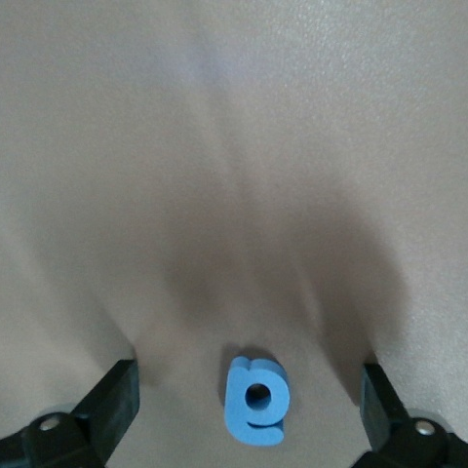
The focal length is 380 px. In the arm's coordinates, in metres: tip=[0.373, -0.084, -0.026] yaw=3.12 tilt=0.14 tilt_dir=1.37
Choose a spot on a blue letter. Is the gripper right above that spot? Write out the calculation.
Blue letter: pixel (256, 400)
Going straight down, the gripper lands at: (250, 381)
Offset right in the image ≈ 0.005 m
Offset up in the image ≈ 0.004 m
Image right, in the arm's axes = (cos(yaw), sin(yaw)) = (cos(3.12), sin(3.12)) = (-1.000, 0.022)
Image up, in the arm's axes = (-sin(yaw), cos(yaw)) = (-0.022, -1.000)
Move = offset right × image right + offset up × image up = 0.005 × (-1.000, 0.022) + 0.004 × (-0.022, -1.000) = (-0.005, -0.004) m
Target = tip + move = (0.373, -0.084) + (-0.005, -0.004) = (0.368, -0.088) m
Length of the move = √((-0.005)² + (-0.004)²) = 0.006 m
Lined up (within 0.02 m)? 0.006 < 0.02, so yes
